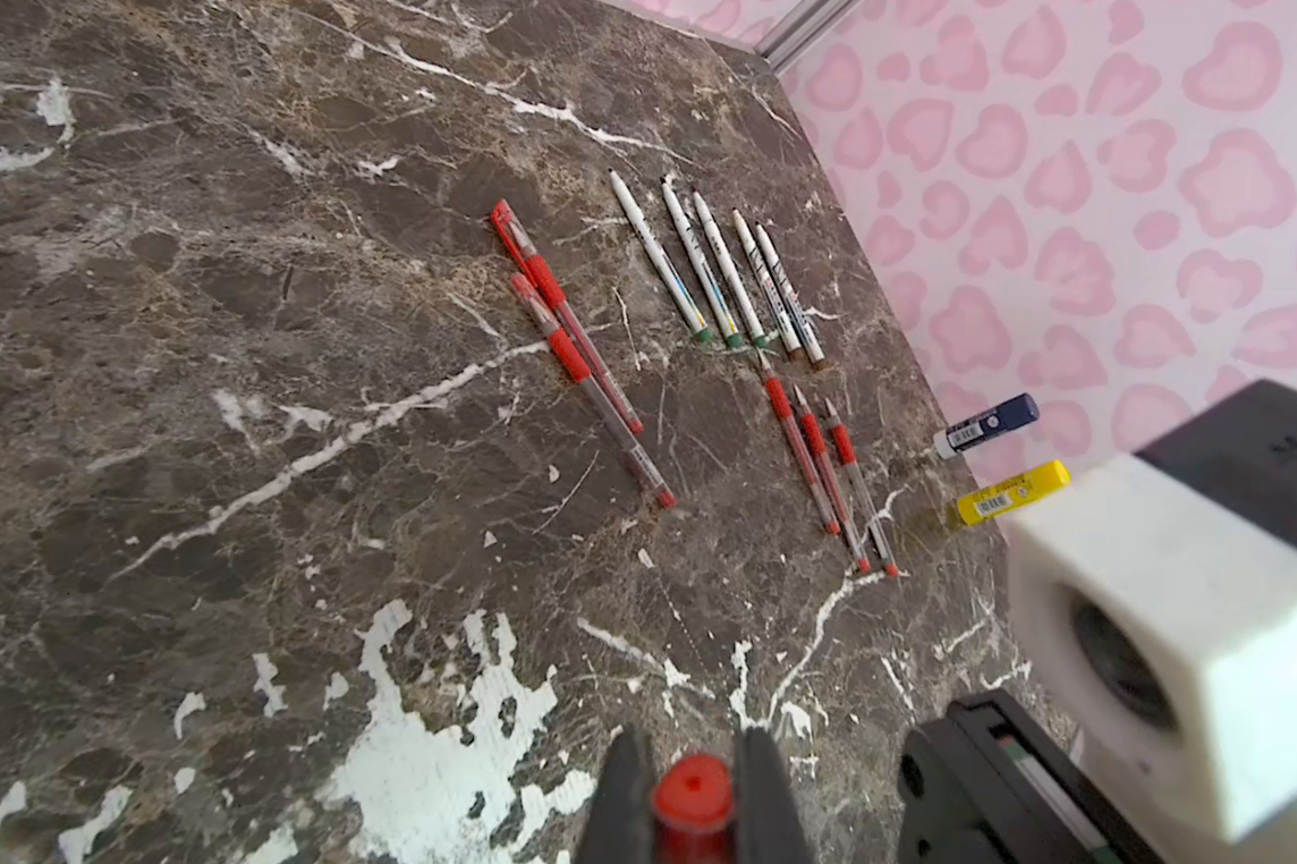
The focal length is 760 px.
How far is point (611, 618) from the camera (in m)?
0.380
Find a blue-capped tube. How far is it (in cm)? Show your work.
Pixel: (989, 425)
Edge pixels: (934, 448), (1036, 404)
Apparent size = √((1036 - 934)² + (448 - 404)²) = 111 px
True size ≈ 10.0 cm
Depth = focal length × true size / apparent size = 760 × 10.0 / 111 = 68.5 cm
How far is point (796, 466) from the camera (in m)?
0.555
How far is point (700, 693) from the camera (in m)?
0.401
